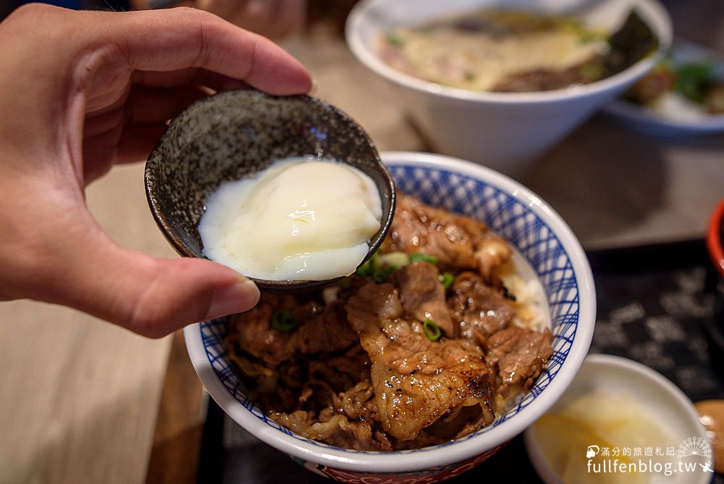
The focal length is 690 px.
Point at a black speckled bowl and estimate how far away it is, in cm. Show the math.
Pixel: (247, 153)
Endpoints: (145, 174), (373, 144)
Apparent span = sqrt((373 - 145)**2 + (174 - 144)**2) = 230 px
Physical span ~ 8.3 cm
Depth = focal length * physical span / apparent span = 690 * 8.3 / 230 = 24.9 cm
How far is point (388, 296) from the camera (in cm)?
23.0
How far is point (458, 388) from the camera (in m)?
0.206
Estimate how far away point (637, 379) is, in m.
0.265
